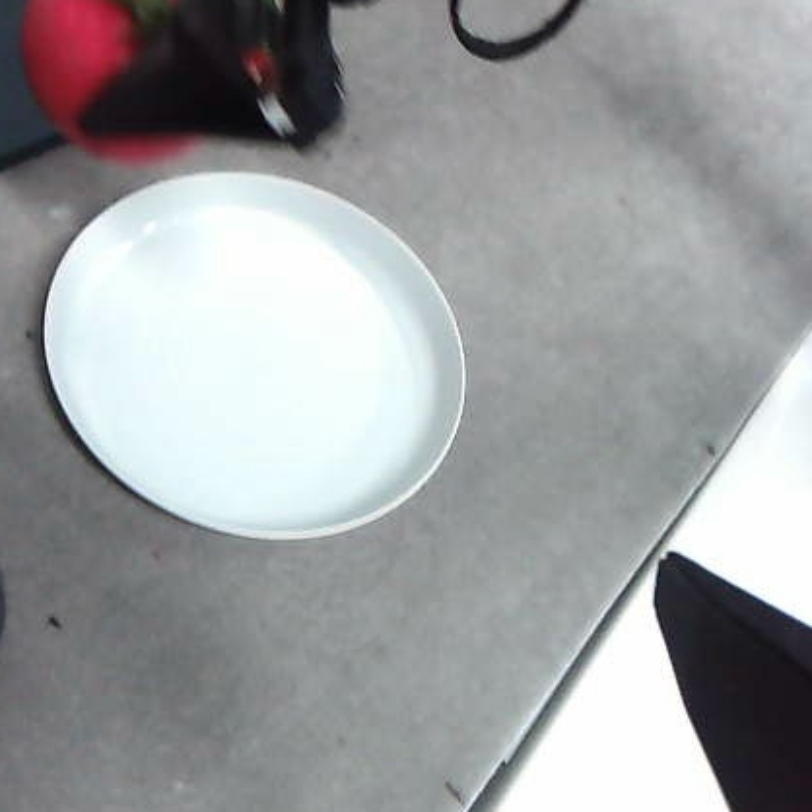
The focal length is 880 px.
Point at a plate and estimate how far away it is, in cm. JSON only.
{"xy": [255, 358], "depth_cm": 40.0}
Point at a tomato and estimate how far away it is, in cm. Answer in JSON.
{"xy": [92, 8], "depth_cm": 33.4}
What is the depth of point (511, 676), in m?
0.359
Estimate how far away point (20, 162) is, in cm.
42.3
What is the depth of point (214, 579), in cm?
34.6
